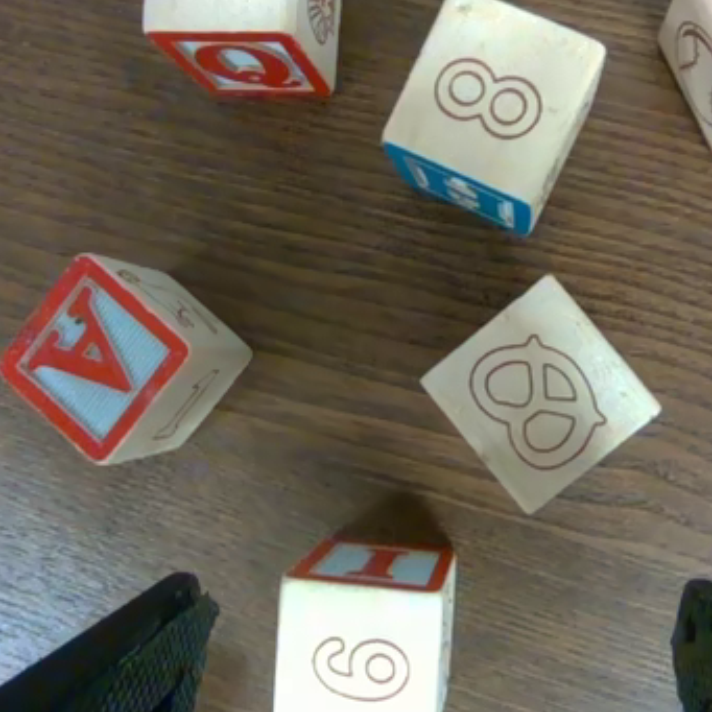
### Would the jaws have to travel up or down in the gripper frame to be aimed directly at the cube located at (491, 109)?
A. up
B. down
A

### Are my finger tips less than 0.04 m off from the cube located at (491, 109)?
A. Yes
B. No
B

